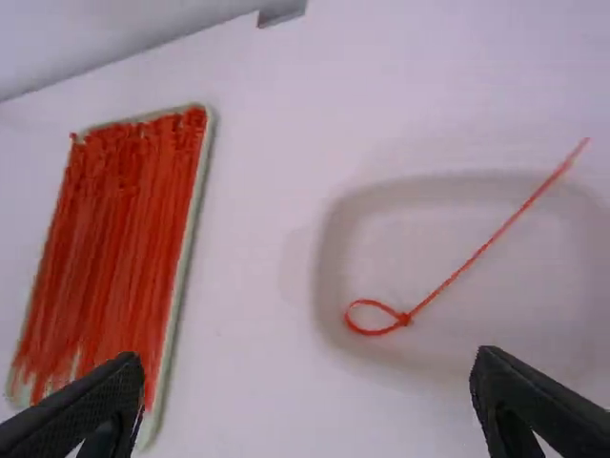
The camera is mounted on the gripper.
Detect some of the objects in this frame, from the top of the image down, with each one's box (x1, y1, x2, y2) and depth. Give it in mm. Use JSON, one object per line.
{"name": "white shallow tray", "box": [10, 104, 214, 449], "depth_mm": 353}
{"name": "red string bundle", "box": [11, 108, 208, 409], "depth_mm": 432}
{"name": "white shallow tray", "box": [315, 170, 610, 393], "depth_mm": 243}

